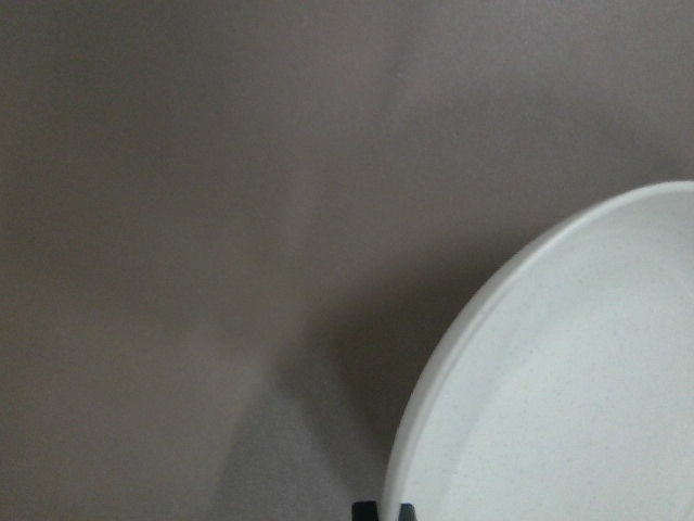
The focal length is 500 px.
how far is point (596, 453) from point (422, 86) in real life
(in inches) Roughly is fine.
6
Is it more than 3.8 inches from the camera to point (596, 453)?
Yes.
Estimate the camera's range to point (489, 449). (in inches) Roughly is fine.
7
the camera and point (312, 433) more than 10 inches apart?
No.
In the actual world, point (312, 433) is how far from point (33, 415)? (in inches) Roughly is fine.
4
Quick sanity check: point (422, 86) more than 3 inches out from the camera?
Yes.
I'm wondering how far point (240, 363) is from point (336, 104). (in inches) Roughly is fine.
4
